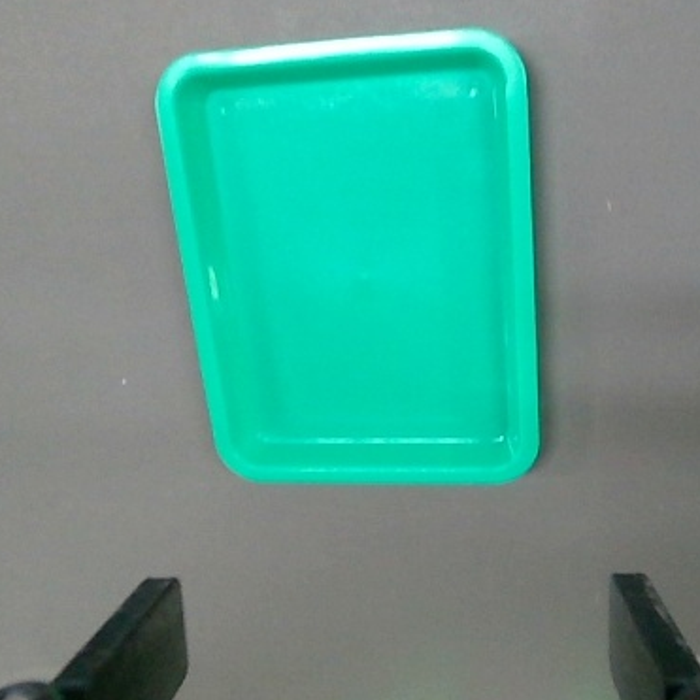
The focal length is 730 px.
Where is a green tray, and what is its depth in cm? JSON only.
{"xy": [350, 178], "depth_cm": 54.2}
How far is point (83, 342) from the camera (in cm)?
61.9
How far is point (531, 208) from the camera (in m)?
0.532
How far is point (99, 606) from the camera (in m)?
0.708
